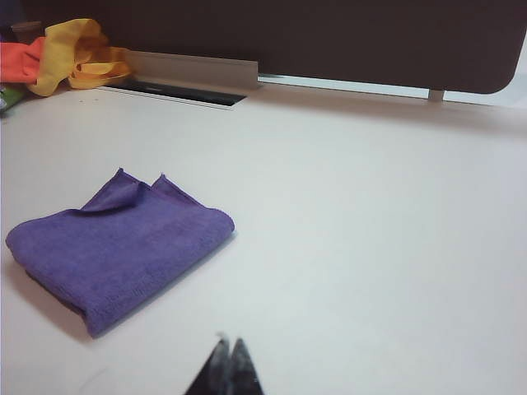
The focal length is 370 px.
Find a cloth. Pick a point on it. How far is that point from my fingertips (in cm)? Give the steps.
Where the fingertips would meet: at (233, 342), depth ~ 9.6 cm
Cloth: at (116, 252), depth ~ 33.9 cm
Forward = object depth - fingertip depth = 33.9 - 9.6 = 24.3 cm
Right of the fingertips ~ -12.8 cm
Down from the fingertips ~ 1.3 cm
Straight-line distance = sqrt(forward**2 + right**2 + down**2) = sqrt(24.3**2 + (-12.8)**2 + 1.3**2) = 27.5 cm
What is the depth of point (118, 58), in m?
0.884
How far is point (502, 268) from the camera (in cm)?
30.7
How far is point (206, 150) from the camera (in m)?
0.533
